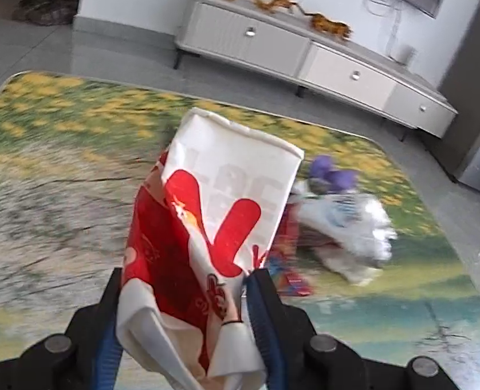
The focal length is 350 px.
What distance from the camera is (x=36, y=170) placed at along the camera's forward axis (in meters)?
0.268

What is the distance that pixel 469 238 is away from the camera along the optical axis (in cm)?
156.1

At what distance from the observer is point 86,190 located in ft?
0.902

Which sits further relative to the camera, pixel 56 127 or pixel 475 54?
pixel 475 54

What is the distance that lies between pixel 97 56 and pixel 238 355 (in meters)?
1.741

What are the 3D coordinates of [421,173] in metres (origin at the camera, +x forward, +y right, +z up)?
(1.898, 1.086, 0.120)

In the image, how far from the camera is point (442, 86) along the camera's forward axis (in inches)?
85.16

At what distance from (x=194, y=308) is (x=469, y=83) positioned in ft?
8.293

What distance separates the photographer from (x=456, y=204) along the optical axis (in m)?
1.794

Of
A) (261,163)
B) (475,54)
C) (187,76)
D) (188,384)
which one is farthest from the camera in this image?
(475,54)

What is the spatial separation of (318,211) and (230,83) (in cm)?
157.7

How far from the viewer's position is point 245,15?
1.522 m

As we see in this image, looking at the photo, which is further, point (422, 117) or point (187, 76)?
point (422, 117)

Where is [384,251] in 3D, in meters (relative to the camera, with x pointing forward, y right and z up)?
(0.296, 0.131, -0.050)

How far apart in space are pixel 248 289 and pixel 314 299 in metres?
0.189

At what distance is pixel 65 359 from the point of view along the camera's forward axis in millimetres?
66

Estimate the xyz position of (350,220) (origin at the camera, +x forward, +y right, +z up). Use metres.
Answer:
(0.300, 0.098, -0.022)

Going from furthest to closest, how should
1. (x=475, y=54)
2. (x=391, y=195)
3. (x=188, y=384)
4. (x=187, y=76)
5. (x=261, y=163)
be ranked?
(x=475, y=54) > (x=187, y=76) > (x=391, y=195) > (x=261, y=163) > (x=188, y=384)

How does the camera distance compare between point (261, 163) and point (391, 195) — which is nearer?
point (261, 163)

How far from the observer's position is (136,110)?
1.297 feet

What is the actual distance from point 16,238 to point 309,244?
0.237 metres

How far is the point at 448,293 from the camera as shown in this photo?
1.138 feet

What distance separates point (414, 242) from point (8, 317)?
0.424 meters
